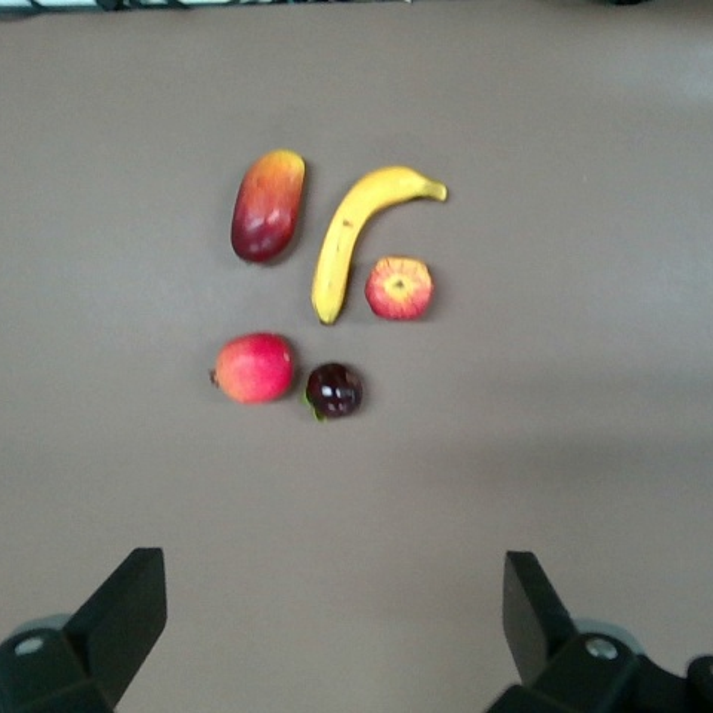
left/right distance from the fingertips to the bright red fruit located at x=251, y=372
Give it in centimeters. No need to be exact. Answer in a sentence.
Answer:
The horizontal offset in the image from the tool tip to the bright red fruit located at x=251, y=372 is 11 centimeters to the left.
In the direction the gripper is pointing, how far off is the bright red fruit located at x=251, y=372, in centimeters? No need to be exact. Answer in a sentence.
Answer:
Along the tool axis, the bright red fruit located at x=251, y=372 sits beyond the tool tip by 42 centimeters.
